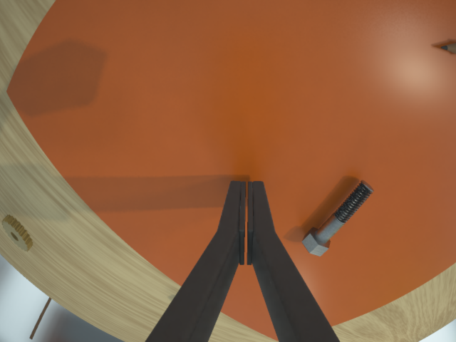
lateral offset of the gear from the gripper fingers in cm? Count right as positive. -19.8
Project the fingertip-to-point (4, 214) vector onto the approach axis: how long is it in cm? 0.6
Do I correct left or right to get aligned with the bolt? right
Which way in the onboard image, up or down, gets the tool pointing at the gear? down
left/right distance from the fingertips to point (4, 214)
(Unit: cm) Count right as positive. -23.2
